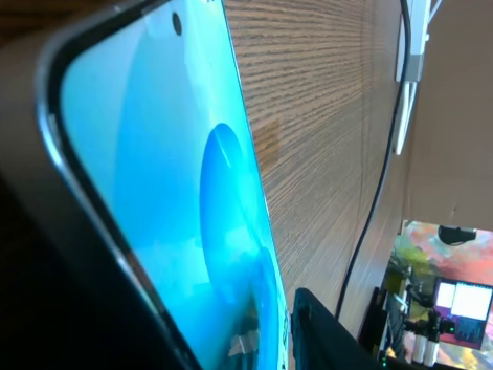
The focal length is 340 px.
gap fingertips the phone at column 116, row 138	6.2cm
